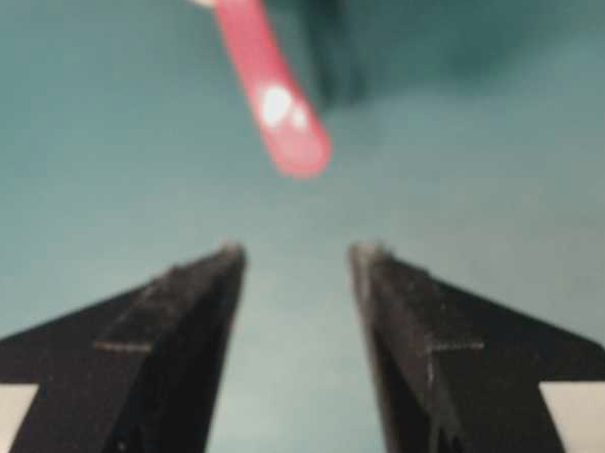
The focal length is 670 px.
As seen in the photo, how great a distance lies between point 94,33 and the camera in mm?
223

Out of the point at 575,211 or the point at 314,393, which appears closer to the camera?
the point at 575,211

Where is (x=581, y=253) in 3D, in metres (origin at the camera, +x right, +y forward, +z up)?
(0.091, 0.217, -0.009)

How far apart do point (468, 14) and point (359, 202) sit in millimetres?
68

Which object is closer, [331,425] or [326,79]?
[326,79]

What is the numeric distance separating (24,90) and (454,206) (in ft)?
0.507

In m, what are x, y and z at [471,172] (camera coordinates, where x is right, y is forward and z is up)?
(0.054, 0.214, 0.017)

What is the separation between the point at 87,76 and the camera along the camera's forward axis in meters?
0.229

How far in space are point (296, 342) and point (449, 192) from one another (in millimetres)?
81

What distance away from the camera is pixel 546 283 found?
223 mm

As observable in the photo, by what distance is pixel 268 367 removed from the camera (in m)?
0.256

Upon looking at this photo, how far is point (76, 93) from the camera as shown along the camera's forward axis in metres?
0.232

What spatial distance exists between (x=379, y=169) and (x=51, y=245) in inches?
5.16

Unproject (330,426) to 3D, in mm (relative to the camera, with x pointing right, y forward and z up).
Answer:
(11, 261, -79)

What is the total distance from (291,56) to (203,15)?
0.031m

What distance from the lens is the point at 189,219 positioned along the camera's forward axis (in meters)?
0.241

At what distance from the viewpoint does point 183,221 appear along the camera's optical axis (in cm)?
24.2

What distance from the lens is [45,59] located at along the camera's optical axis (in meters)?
0.230

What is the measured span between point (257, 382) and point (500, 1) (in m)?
0.162

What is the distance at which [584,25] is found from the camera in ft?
0.629
